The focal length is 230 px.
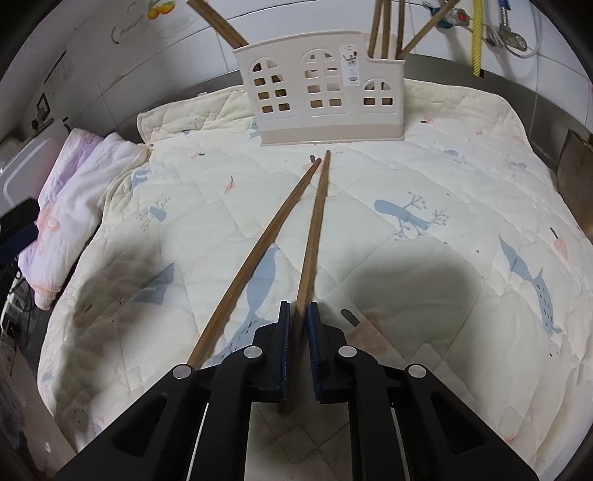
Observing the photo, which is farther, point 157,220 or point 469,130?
point 469,130

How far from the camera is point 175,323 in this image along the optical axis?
0.139 metres

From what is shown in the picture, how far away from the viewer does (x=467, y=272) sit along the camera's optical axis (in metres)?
0.120

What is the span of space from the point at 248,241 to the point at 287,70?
0.646 ft

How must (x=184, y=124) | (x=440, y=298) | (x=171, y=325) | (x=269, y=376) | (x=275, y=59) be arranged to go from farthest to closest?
1. (x=184, y=124)
2. (x=275, y=59)
3. (x=171, y=325)
4. (x=440, y=298)
5. (x=269, y=376)

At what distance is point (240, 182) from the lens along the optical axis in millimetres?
236

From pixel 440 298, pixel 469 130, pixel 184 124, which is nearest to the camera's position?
pixel 440 298

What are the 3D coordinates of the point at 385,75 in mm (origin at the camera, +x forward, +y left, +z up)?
(182, -99, 195)

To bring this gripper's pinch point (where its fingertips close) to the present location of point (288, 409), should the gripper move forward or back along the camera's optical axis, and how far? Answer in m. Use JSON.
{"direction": "back", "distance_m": 0.034}

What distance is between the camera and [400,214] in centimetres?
16.3

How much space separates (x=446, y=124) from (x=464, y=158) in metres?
0.116

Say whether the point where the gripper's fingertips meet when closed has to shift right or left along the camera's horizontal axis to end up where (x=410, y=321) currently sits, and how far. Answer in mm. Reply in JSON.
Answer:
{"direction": "right", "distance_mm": 62}

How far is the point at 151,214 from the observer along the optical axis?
23.8 centimetres

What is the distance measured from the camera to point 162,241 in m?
0.200

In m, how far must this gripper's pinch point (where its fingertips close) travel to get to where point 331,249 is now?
0.051

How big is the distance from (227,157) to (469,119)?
40.5 centimetres

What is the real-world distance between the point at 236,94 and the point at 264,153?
149 mm

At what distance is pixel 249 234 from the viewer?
0.593 feet

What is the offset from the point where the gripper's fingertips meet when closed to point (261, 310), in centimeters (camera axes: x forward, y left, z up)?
(0.6, 2.2, 0.1)

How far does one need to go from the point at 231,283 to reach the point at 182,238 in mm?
83

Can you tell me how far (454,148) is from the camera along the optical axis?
0.713 feet

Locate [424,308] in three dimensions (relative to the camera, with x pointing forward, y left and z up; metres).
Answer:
(0.114, -0.074, -0.033)

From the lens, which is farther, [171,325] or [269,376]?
[171,325]

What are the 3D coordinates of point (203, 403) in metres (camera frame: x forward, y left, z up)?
(0.063, 0.033, -0.054)

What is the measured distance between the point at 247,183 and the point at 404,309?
0.192 metres

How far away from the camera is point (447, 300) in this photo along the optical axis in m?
0.113

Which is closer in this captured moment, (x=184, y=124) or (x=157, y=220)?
(x=157, y=220)
